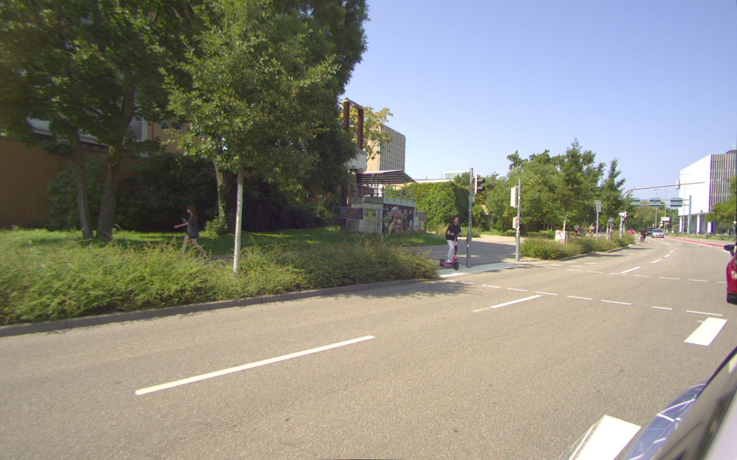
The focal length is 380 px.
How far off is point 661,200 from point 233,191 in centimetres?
8252

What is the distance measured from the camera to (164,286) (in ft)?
21.1

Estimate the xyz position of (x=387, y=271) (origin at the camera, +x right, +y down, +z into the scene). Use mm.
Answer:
(630, 1152, 9987)

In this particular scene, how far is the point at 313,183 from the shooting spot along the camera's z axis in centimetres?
1716

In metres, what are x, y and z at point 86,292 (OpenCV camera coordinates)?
(-4.23, 0.99, 5.82)

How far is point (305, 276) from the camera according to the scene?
8.49m

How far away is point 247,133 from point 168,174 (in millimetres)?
19788

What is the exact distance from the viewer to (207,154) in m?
7.91

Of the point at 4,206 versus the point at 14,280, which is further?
the point at 4,206

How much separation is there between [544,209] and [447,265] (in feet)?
120

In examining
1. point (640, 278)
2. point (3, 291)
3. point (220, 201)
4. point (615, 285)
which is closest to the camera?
point (3, 291)

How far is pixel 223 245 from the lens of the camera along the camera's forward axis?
14.9 meters

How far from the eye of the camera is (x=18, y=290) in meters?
5.63

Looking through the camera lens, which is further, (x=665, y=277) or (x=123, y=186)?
(x=123, y=186)

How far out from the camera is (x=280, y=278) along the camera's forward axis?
7538 millimetres

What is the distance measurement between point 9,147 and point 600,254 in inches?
1234

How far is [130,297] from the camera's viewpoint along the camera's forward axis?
246 inches

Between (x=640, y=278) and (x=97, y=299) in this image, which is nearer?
(x=97, y=299)

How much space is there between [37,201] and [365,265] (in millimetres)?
20681

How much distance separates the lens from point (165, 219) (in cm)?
2348

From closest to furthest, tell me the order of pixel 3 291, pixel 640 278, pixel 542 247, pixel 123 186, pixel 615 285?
pixel 3 291, pixel 615 285, pixel 640 278, pixel 542 247, pixel 123 186

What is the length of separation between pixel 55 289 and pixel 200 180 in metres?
19.0

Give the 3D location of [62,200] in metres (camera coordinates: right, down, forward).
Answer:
(-15.92, -1.28, 20.13)
